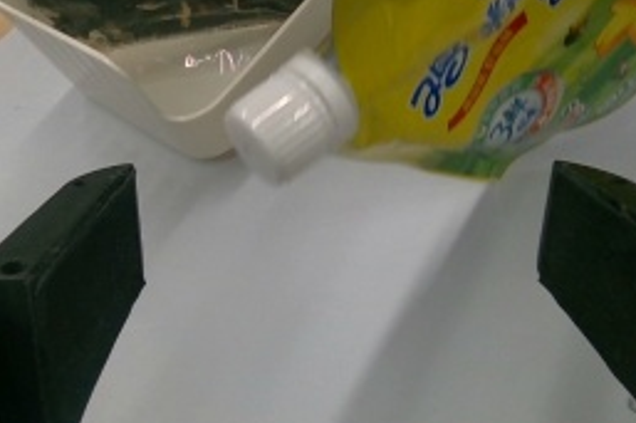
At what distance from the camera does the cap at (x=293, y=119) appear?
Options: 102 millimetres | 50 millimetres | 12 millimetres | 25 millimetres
102 millimetres
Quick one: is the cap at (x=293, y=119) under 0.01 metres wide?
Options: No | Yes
No
